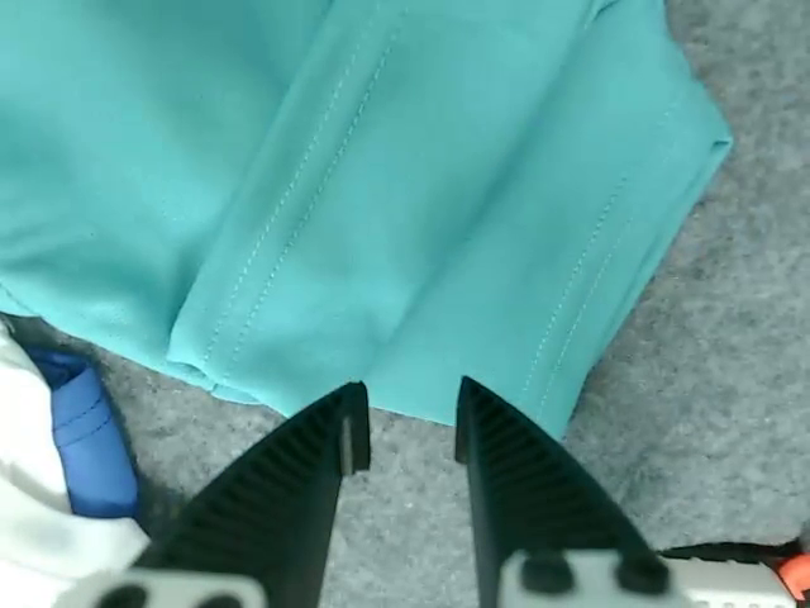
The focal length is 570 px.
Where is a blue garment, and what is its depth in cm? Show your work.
Position in the image: (84, 424)
Opposite edges: (64, 351), (112, 519)
Size in pixels = sqrt((112 - 64)**2 + (519 - 351)**2) = 175 px
Real size ~ 5.7 cm
Depth = focal length * real size / size in pixels = 570 * 5.7 / 175 = 18.6 cm
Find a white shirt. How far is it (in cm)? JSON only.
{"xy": [38, 531], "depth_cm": 17.4}
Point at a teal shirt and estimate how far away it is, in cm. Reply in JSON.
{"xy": [380, 191], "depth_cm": 15.5}
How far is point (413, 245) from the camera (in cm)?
16.2
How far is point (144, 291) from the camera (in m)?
0.149
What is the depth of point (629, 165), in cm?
15.5
